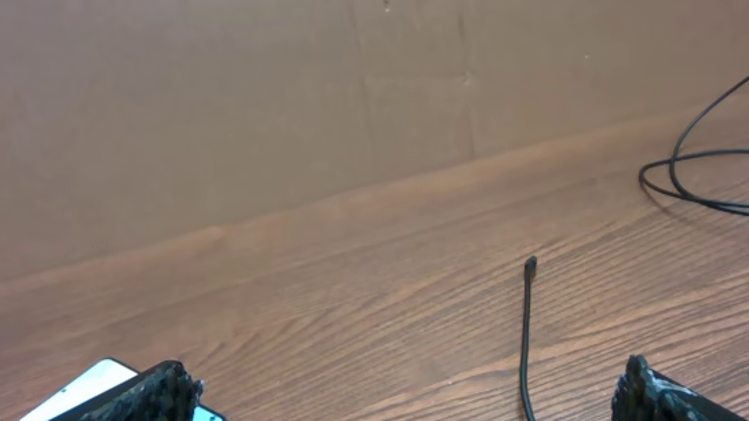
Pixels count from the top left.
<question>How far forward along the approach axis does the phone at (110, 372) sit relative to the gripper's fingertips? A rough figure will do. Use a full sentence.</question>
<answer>The forward offset of the phone at (110, 372) from the gripper's fingertips along the gripper's pointing direction is 20 centimetres.</answer>
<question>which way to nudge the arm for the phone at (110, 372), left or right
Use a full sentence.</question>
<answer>Relative to the end effector, the phone at (110, 372) falls on the left.</answer>
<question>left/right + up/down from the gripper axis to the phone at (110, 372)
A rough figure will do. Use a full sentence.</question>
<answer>The in-plane displacement from the gripper axis to the phone at (110, 372) amounts to 24 centimetres to the left and 19 centimetres down.</answer>
